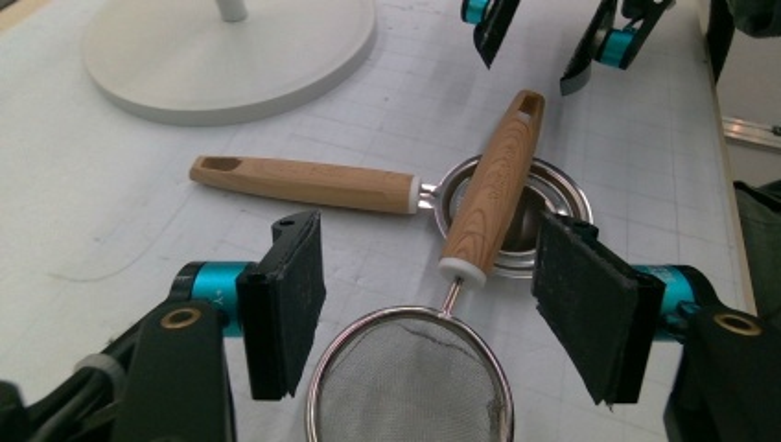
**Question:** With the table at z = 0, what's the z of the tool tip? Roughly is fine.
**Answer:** 7 cm

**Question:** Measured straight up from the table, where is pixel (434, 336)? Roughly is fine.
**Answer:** 0 cm

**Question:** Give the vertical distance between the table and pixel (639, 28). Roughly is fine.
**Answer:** 7 cm

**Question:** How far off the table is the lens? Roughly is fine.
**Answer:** 17 cm

